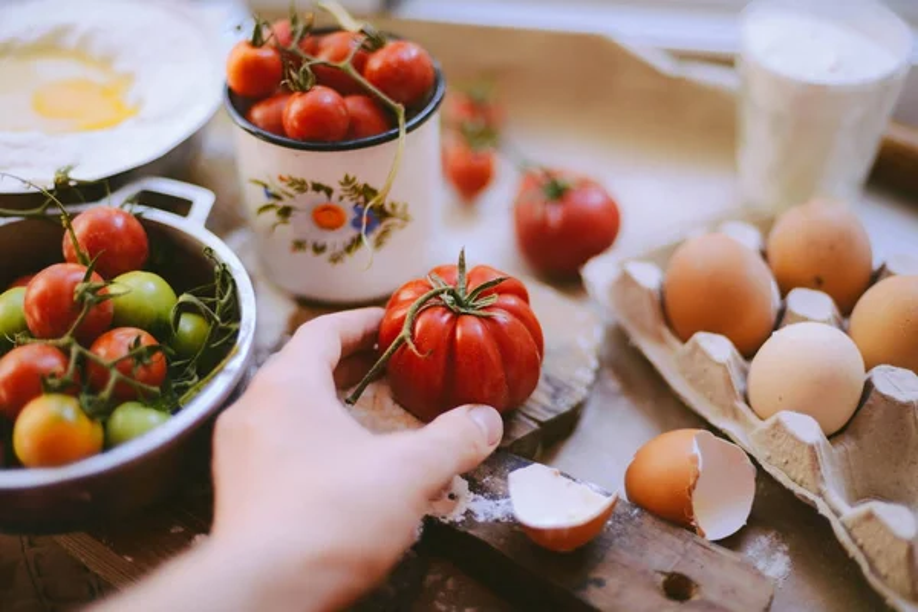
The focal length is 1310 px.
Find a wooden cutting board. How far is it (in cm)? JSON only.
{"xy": [473, 540], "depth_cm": 49.5}
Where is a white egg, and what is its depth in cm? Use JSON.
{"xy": [808, 375], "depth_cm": 52.6}
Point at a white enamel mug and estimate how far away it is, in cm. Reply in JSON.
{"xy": [334, 205], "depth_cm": 57.2}
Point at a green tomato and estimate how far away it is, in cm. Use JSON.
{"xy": [143, 303], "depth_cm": 50.9}
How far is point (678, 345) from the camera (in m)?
0.58
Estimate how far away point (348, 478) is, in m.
0.46
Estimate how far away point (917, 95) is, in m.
0.72
